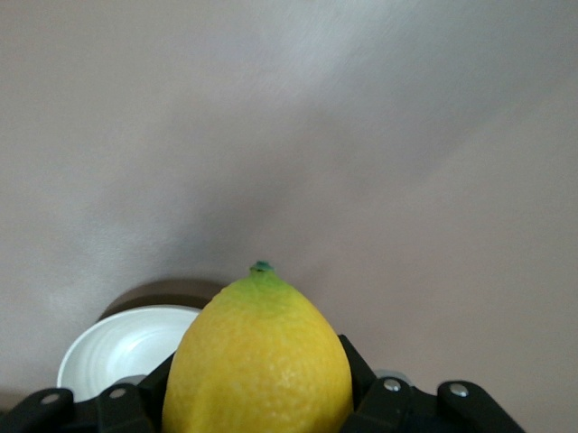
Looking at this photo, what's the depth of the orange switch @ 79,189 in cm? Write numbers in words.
Orange switch not visible.
Find the distance between the lemon @ 257,360 and the camera. I need it in cm. Write numbers in words.
Eleven centimetres.
